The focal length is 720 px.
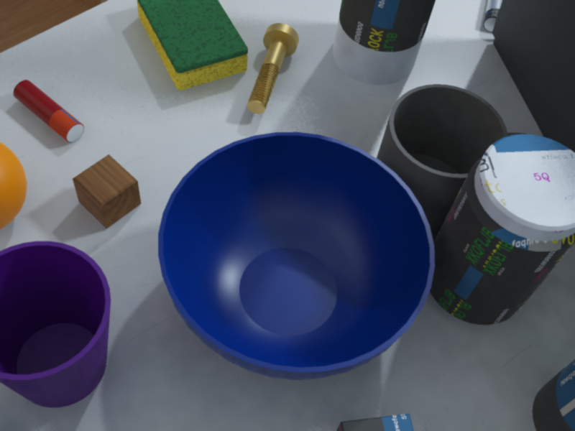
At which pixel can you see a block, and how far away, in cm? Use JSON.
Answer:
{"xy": [107, 191], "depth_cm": 50.9}

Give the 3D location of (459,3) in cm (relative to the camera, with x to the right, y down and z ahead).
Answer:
(16.9, -20.7, 70.1)

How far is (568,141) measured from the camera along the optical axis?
577 millimetres

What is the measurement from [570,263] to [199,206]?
0.940ft

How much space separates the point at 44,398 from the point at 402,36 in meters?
0.385

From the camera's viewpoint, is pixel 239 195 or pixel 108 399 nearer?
pixel 108 399

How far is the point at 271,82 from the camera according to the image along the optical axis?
1.956ft

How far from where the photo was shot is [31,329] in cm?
47.2

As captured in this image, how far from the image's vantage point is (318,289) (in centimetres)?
51.4

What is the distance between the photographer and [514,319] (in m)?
0.519

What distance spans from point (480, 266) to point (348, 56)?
0.819 feet

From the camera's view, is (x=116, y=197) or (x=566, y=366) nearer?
(x=566, y=366)

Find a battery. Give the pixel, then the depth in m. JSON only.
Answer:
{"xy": [48, 110], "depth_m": 0.563}

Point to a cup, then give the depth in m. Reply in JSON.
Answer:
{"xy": [52, 322], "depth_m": 0.480}

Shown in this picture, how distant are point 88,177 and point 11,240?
7.3 centimetres

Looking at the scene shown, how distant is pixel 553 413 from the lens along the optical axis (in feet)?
1.480

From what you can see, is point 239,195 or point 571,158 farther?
point 239,195

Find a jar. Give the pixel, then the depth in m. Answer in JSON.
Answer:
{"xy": [505, 229], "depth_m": 0.420}

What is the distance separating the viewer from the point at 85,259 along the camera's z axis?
41.9 centimetres

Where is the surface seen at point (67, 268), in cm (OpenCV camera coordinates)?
(-13.4, 3.2, 43.5)

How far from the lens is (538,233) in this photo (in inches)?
16.13
